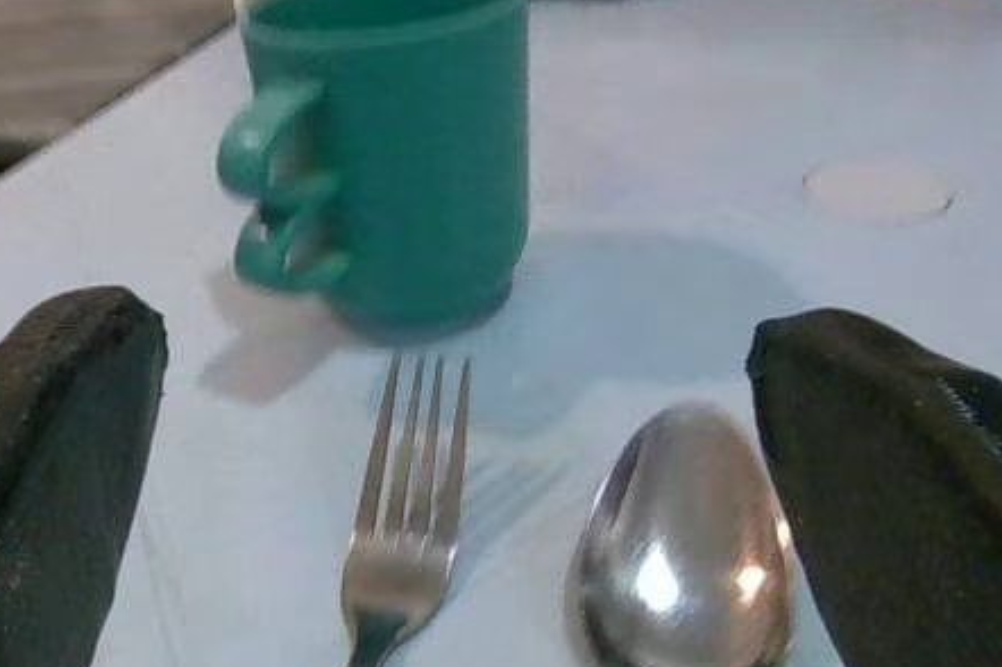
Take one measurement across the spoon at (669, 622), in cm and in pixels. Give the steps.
True size: about 3.6 cm
Edges: (579, 622), (790, 622)
Size in the image = 790 - 579 = 211 px
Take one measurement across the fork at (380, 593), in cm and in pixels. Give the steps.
True size: about 2.1 cm
Edges: (342, 585), (437, 606)
Size in the image = sqrt((437 - 342)^2 + (606 - 585)^2) = 97 px
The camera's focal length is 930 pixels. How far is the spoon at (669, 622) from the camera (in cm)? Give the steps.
Distance = focal length * true size / size in the image = 930 * 3.6 / 211 = 15.9 cm
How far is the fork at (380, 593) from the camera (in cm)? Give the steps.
Distance = focal length * true size / size in the image = 930 * 2.1 / 97 = 20.1 cm
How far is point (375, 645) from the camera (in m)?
0.179
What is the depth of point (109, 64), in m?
0.559
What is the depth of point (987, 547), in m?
0.065
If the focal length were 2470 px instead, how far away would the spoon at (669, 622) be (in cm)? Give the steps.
Distance = focal length * true size / size in the image = 2470 * 3.6 / 211 = 42.1 cm
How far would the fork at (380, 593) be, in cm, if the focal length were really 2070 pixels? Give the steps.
Distance = focal length * true size / size in the image = 2070 * 2.1 / 97 = 44.8 cm
